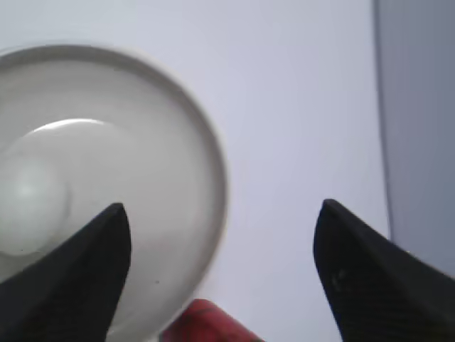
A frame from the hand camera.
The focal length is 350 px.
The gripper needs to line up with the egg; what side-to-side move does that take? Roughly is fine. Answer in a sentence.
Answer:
Laterally, the egg lies away from the gripper tips by 12 cm to the left.
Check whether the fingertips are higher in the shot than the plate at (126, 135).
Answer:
No.
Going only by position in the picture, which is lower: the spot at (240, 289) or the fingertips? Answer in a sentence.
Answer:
The spot at (240, 289) is lower in the picture.
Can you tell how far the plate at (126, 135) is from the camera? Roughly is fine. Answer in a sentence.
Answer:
The depth of the plate is 26 cm.
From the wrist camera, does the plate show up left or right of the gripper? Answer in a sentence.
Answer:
To center on the plate, the arm must translate left.
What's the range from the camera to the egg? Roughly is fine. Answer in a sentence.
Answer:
As far as I can tell, the egg is 23 cm from the camera.
